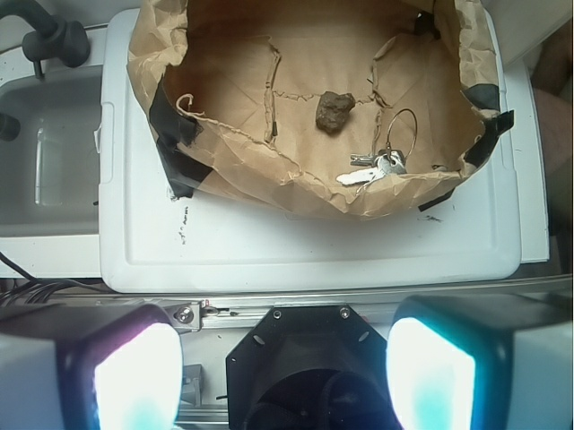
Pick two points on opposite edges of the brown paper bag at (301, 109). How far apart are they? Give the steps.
Real size ≈ 22.2 cm
Endpoints: (143, 109), (500, 109)
Apparent size = 500 - 143 = 357 px
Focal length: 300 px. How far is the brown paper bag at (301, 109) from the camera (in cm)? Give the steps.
Distance from the camera = focal length * real size / apparent size = 300 * 22.2 / 357 = 18.7 cm
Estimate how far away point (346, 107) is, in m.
0.27
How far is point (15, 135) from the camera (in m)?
0.32
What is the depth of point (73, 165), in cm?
31.7
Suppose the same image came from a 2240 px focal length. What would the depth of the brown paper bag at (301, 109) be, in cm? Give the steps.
Distance from the camera = focal length * real size / apparent size = 2240 * 22.2 / 357 = 139.3 cm
